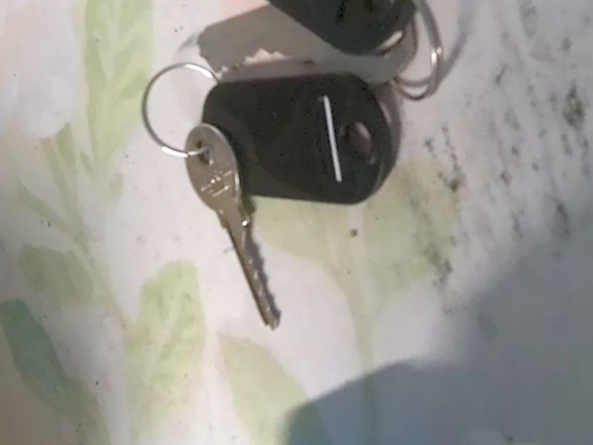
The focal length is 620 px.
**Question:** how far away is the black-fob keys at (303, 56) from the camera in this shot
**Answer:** roughly 112 mm

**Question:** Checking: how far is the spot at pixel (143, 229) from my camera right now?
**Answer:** roughly 164 mm

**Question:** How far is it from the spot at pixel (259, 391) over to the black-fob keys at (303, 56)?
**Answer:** roughly 72 mm

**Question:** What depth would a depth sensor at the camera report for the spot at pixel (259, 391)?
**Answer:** roughly 146 mm

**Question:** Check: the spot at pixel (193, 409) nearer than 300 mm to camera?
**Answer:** yes

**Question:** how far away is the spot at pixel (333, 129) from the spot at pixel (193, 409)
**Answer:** roughly 88 mm

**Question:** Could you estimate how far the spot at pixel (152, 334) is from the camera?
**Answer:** roughly 173 mm

